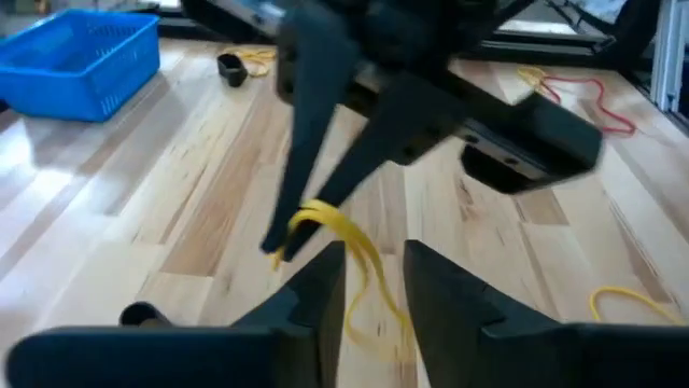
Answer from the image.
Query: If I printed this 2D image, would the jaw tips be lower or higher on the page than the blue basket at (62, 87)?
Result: lower
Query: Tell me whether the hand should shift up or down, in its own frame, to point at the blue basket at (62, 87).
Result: up
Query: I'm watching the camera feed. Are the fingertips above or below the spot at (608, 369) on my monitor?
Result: above
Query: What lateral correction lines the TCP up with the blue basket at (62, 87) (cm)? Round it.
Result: 27 cm to the left
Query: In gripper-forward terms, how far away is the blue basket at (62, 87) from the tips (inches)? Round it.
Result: approximately 9 in
